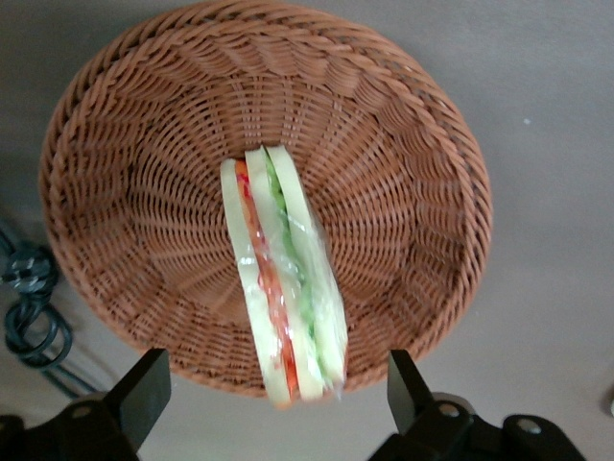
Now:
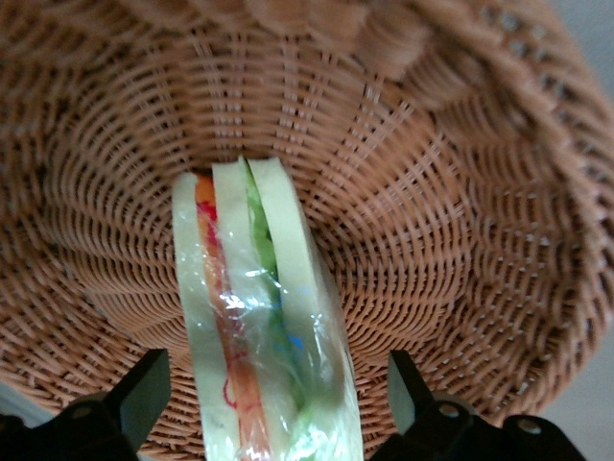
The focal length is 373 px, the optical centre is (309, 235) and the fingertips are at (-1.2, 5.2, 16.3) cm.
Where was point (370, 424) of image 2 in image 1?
[359, 347]
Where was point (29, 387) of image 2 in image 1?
[115, 322]
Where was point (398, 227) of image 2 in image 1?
[362, 190]
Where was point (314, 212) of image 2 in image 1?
[307, 182]
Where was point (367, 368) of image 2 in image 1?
[354, 307]
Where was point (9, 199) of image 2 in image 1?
[111, 187]
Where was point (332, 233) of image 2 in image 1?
[320, 196]
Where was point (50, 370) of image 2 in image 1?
[128, 312]
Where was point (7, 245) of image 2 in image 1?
[107, 219]
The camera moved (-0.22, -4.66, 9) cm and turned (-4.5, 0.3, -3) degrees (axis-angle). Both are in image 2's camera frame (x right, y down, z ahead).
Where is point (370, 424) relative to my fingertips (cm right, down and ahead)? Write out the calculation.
In image 1: (359, 347)
Lens distortion: small
Corrected for the turn = (359, 347) rotated by (4.5, -0.3, 3) degrees = (351, 318)
Shift in y = 318 − 424 = -106 px
Pixels from centre = 318 − 235 = 83 px
Depth = (focal length × move down − pixels from centre × move ahead) / shift = (373 × (-4.66) − 83 × 9) / (-106) = (-1738.18 − 747) / (-106) = -2485.18 / (-106) = 23.4 cm
Right of the camera = (x − centre x) × depth / focal length = (370 − 309) × 23.4 / 373 = 3.8 cm
Down from the camera = (y − centre y) × depth / focal length = (424 − 235) × 23.4 / 373 = 11.9 cm
From the fingertips = (right, down, depth) − fingertips = (3.8, 11.9, 23.4) − (-1.2, 5.2, 16.3) = (5.0, 6.7, 7.1) cm
Between the fingers? no
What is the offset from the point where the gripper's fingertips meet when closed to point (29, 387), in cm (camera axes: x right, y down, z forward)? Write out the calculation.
In image 1: (115, 322)
Lens distortion: small
Corrected for the turn = (115, 322) rotated by (4.5, -0.3, 3) degrees = (112, 282)
Shift in y = 282 − 387 = -105 px
Pixels from centre = 282 − 235 = 47 px
Depth = (focal length × move down − pixels from centre × move ahead) / shift = (373 × (-4.66) − 47 × 9) / (-105) = (-1738.18 − 423) / (-105) = -2161.18 / (-105) = 20.6 cm
Right of the camera = (x − centre x) × depth / focal length = (29 − 309) × 20.6 / 373 = -15.5 cm
Down from the camera = (y − centre y) × depth / focal length = (387 − 235) × 20.6 / 373 = 8.4 cm
From the fingertips = (right, down, depth) − fingertips = (-15.5, 8.4, 20.6) − (-1.2, 5.2, 16.3) = (-14.3, 3.2, 4.3) cm
Between the fingers? no
